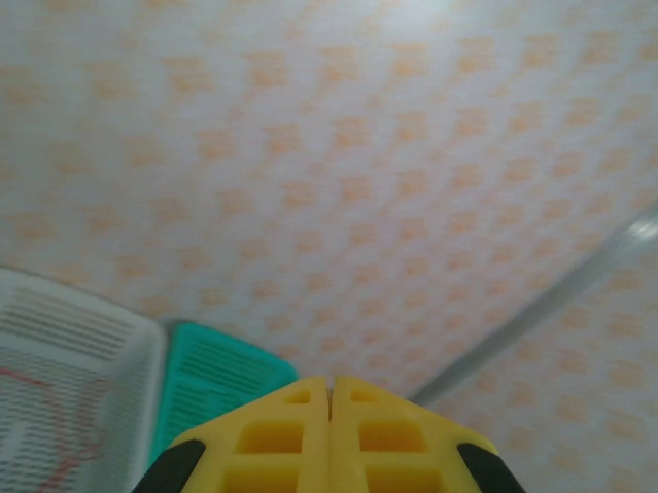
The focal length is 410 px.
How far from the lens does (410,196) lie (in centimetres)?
67.1

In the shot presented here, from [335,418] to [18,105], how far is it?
57.5cm

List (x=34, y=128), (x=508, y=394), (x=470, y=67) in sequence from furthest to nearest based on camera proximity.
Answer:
1. (x=508, y=394)
2. (x=470, y=67)
3. (x=34, y=128)

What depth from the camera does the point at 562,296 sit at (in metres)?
0.881

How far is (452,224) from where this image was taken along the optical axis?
72.9cm

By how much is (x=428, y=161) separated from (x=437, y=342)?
0.478 meters

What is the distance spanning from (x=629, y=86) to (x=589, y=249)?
1.127ft

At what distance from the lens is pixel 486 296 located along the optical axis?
0.874m

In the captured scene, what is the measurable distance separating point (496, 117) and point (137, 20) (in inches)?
19.77

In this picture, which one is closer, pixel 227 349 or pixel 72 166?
pixel 72 166

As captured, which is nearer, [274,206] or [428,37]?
[428,37]

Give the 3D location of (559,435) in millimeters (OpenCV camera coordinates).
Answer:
(453, 373, 792)

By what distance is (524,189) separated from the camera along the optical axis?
71.5 centimetres

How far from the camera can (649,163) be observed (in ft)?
2.419

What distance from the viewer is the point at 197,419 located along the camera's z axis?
0.698 metres

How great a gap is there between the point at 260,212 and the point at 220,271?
0.433ft

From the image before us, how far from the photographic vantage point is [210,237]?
0.637 meters

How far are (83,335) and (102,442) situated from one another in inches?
6.41

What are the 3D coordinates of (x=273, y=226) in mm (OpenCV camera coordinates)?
(-89, -31, 650)

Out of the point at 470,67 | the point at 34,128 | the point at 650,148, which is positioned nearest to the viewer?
the point at 34,128

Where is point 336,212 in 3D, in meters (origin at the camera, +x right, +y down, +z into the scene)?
(0.012, -0.055, 0.659)

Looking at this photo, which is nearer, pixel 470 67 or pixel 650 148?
pixel 470 67

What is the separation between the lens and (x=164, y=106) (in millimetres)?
504
